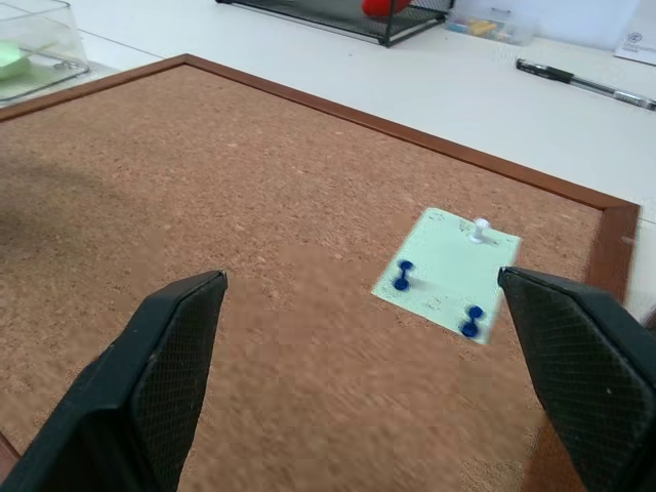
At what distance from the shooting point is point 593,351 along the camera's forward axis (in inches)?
2.63

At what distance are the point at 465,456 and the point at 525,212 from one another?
14.9 centimetres

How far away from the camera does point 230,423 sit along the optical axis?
0.131 meters

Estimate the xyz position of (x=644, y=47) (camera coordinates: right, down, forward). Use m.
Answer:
(0.393, -0.242, 0.486)

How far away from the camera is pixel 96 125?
0.278 metres

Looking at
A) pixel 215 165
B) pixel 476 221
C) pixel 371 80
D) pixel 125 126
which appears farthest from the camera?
pixel 371 80

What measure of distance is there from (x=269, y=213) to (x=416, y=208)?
0.081 m

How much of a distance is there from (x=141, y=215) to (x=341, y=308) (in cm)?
11.6

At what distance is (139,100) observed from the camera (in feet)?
1.017

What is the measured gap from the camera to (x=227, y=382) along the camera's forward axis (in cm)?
14.1

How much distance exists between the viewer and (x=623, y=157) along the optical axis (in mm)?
305

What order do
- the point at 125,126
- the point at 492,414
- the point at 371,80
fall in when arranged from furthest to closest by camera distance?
the point at 371,80, the point at 125,126, the point at 492,414

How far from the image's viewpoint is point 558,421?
0.076m

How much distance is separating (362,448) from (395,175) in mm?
166

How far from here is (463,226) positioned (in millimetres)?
215

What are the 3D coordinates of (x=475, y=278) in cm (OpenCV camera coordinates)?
(7.1, 1.5, 18.6)

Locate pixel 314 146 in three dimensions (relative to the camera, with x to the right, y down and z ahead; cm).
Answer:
(-0.5, -6.7, 27.1)

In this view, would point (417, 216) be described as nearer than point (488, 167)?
Yes

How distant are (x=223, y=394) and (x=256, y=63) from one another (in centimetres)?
37.1

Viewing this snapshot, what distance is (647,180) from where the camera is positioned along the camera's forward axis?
0.280 m

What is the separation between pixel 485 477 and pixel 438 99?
0.325m

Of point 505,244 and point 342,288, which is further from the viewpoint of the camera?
point 505,244

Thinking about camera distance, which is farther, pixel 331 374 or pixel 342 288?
pixel 342 288
